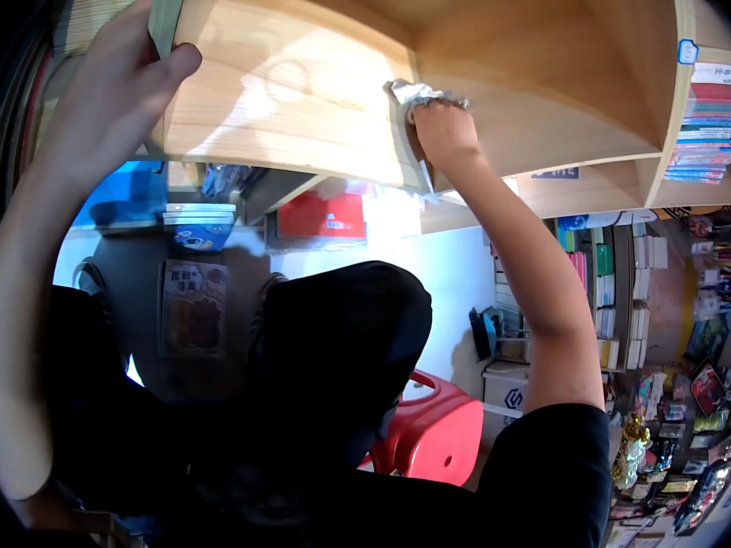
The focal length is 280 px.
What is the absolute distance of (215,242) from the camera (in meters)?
0.567

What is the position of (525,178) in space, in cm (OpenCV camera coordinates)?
(44.2, -27.0, 66.1)

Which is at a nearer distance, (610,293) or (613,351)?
(613,351)

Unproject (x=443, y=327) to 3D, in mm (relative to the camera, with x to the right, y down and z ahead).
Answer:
(363, 251, 1258)

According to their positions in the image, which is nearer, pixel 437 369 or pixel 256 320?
pixel 256 320

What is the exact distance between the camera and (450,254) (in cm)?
132.3

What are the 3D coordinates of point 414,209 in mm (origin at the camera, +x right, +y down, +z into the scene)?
(212, -278, 1184)

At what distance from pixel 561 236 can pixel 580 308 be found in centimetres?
123.2

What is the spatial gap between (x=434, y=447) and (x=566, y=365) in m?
0.359

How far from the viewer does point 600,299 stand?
3.463 feet

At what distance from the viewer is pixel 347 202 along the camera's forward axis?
0.606m

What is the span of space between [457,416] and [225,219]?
61.2 cm

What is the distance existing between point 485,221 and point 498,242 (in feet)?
0.096

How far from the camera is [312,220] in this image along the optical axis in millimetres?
574

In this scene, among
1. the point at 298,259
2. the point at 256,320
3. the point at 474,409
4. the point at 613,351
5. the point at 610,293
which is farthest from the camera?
the point at 610,293

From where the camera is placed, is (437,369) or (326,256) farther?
(437,369)

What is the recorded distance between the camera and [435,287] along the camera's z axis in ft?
4.096

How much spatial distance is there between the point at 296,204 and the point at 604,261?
4.706 ft

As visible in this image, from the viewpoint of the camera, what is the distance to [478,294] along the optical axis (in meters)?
1.424

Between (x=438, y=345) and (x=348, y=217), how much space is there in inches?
33.56

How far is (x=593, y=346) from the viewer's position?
9.02 inches

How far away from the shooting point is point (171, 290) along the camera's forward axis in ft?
1.604

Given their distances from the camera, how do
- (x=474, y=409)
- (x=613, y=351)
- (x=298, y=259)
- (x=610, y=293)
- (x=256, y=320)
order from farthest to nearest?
(x=610, y=293) → (x=613, y=351) → (x=298, y=259) → (x=256, y=320) → (x=474, y=409)
